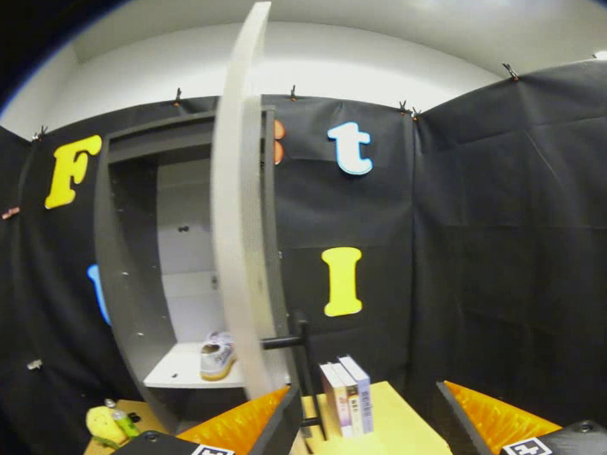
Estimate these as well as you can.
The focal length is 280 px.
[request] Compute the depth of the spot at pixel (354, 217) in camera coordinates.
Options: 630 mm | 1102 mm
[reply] 1102 mm
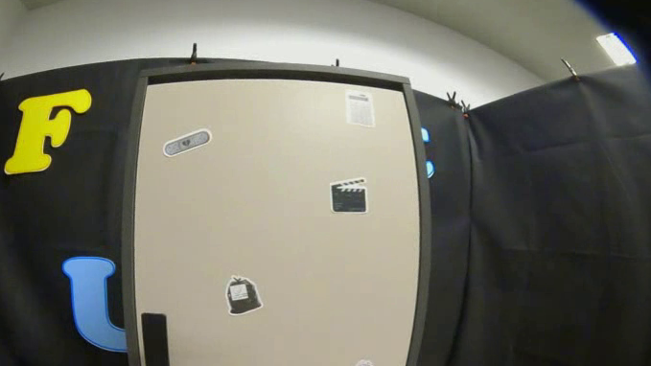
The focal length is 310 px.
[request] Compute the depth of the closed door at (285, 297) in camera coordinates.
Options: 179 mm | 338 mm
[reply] 338 mm
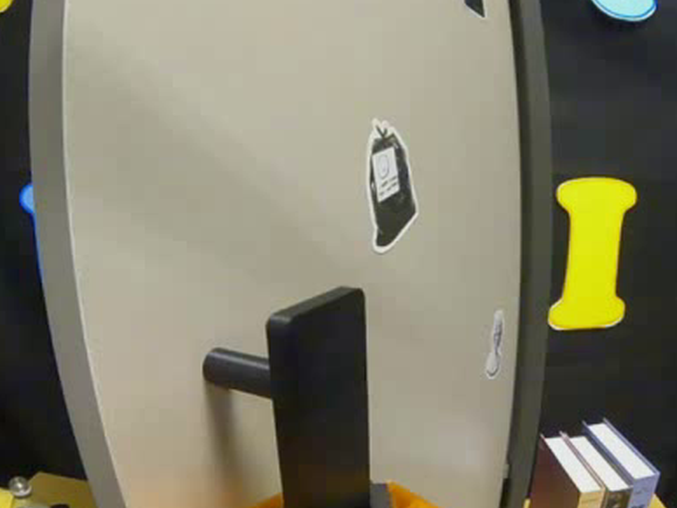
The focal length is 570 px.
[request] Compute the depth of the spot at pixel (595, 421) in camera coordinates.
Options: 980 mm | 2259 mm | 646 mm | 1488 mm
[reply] 980 mm
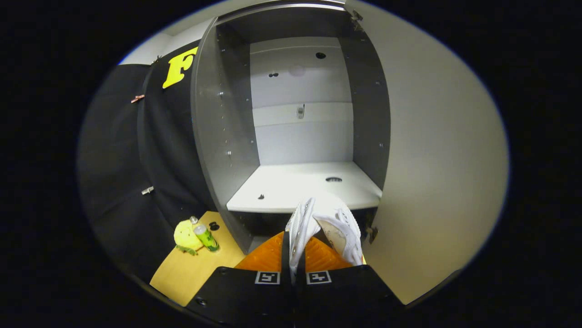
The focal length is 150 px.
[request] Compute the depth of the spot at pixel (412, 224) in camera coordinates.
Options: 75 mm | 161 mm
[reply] 161 mm
